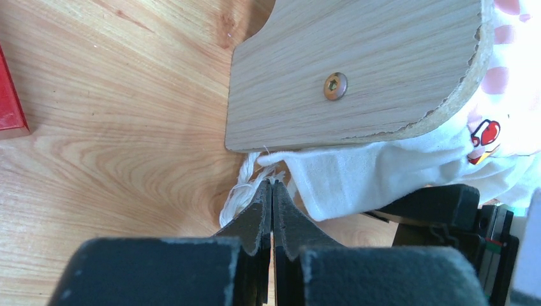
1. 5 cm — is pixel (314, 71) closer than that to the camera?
no
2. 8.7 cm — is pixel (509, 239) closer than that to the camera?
no
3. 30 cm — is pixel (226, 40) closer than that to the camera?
yes
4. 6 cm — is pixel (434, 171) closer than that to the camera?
no
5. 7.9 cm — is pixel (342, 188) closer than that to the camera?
no
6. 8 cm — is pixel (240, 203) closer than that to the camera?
no
